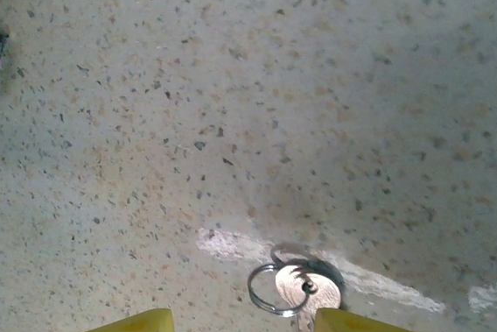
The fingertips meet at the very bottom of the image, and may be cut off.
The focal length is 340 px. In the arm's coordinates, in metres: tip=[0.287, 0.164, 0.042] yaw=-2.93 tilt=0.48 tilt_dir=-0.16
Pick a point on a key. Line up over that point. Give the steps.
Key: at (306, 298)
Where the gripper would land: (283, 271)
Error right in the picture ~ 0.009 m
Error up in the picture ~ -0.008 m
Picture right, in the arm's axes = (cos(yaw), sin(yaw)) = (cos(-2.93), sin(-2.93)) = (-0.978, -0.210)
Picture up, in the arm's axes = (-sin(yaw), cos(yaw)) = (0.210, -0.978)
Move = error right * picture right + error up * picture up = 0.009 * (-0.978, -0.210) + (-0.008) * (0.210, -0.978) = (-0.010, 0.006) m
Target = tip + move = (0.287, 0.164) + (-0.010, 0.006) = (0.277, 0.170) m
Distance to move = sqrt((-0.010)**2 + 0.006**2) = 0.012 m
Lined up before moving (within 0.02 m)? 0.012 < 0.02, so yes
